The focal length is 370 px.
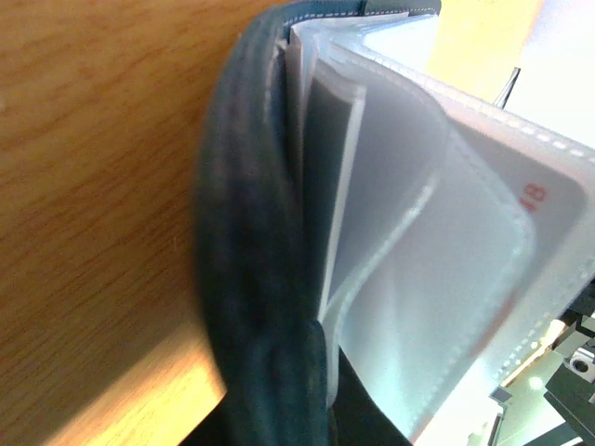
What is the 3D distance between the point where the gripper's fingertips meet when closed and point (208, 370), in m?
0.036

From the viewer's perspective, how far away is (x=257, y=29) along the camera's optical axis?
68 millimetres

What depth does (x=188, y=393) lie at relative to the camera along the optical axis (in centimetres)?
10.9

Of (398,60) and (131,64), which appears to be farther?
(398,60)

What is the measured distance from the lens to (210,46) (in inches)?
2.39

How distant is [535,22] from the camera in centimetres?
45.9

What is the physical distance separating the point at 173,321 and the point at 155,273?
0.018 meters

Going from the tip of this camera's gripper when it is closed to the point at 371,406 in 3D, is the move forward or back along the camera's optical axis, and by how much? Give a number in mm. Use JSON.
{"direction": "back", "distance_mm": 37}

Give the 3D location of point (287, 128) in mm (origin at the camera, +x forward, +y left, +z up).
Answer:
(76, 1, 19)

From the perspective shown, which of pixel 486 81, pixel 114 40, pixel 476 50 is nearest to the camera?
pixel 114 40

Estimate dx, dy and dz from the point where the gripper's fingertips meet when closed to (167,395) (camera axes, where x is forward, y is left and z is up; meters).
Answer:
(0.004, 0.036, -0.015)

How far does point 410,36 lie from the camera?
0.404 feet

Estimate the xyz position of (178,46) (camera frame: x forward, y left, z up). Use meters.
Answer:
(0.056, 0.018, 0.027)

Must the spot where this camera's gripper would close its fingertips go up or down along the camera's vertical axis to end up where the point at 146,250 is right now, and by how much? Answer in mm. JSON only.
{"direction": "up", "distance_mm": 28}

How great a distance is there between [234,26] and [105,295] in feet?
0.174

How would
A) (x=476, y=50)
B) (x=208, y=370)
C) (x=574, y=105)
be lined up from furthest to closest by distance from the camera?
(x=574, y=105)
(x=476, y=50)
(x=208, y=370)

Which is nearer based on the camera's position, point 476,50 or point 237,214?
point 237,214

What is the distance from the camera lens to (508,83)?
1.677 feet

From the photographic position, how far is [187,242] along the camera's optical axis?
0.254ft

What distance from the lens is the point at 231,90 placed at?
0.069 m

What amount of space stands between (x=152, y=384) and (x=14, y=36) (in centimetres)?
8.0

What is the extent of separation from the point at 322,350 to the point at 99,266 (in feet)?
0.148

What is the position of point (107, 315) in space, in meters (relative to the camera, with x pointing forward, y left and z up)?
(0.068, 0.035, -0.018)

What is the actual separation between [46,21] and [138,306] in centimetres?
5.2

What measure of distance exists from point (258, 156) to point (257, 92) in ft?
0.041

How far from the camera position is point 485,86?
0.340 m
